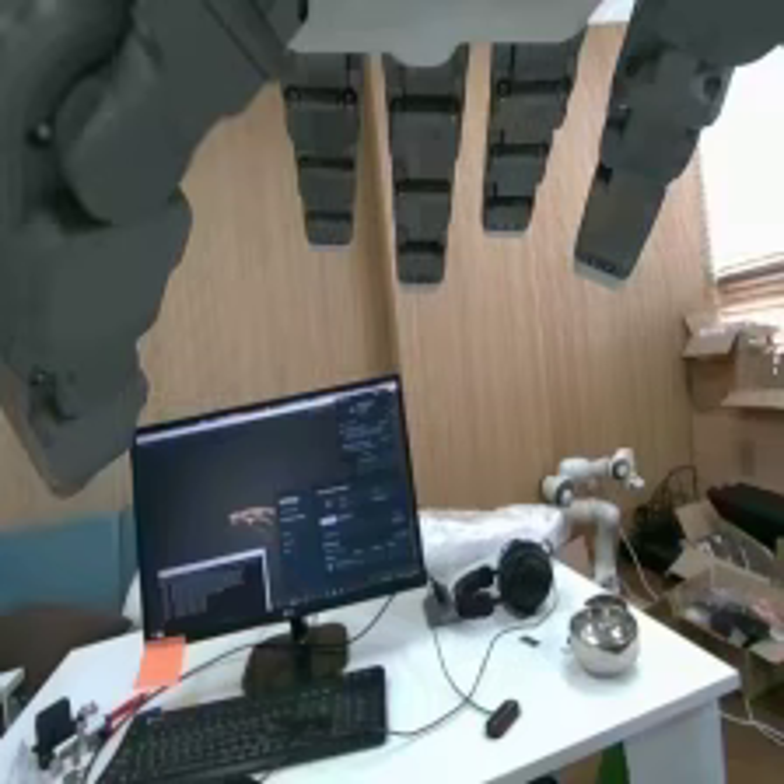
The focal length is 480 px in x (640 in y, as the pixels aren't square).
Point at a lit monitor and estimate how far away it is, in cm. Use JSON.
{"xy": [281, 516], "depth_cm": 93.4}
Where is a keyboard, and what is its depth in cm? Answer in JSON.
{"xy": [246, 726], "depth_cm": 76.6}
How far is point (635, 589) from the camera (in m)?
2.621
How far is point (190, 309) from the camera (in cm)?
246.1
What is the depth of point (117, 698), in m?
0.941
